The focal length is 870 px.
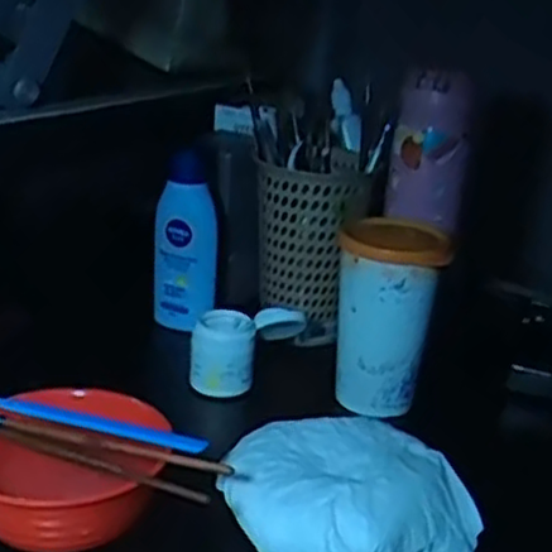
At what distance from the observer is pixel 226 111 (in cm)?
77.7

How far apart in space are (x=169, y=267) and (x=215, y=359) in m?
0.125

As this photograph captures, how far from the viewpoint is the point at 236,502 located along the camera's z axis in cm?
46.0

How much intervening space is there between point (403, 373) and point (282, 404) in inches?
4.08

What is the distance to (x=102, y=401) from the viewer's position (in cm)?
48.5

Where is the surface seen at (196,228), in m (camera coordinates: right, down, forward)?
(-0.061, -0.036, 0.679)

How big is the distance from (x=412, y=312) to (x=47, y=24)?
0.298 metres

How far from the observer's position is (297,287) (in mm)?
682

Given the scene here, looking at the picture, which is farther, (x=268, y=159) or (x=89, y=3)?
(x=89, y=3)

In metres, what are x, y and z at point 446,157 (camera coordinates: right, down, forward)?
(0.128, -0.089, 0.658)

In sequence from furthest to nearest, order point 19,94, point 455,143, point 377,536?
point 455,143 > point 19,94 > point 377,536

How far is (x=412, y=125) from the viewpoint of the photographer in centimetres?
67.5

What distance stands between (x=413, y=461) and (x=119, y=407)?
0.542 feet

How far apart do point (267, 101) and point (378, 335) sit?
264mm

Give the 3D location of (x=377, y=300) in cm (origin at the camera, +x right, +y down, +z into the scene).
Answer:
(6.6, 1.6, 56.6)

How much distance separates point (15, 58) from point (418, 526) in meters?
0.382

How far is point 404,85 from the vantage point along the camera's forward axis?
66.5cm

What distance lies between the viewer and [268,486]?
45.5cm

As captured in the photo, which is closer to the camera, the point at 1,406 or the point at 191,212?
the point at 1,406

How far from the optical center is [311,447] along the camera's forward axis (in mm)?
492

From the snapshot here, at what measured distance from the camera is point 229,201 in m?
0.727

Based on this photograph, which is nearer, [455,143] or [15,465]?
[15,465]

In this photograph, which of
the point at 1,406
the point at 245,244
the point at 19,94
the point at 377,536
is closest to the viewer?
the point at 377,536
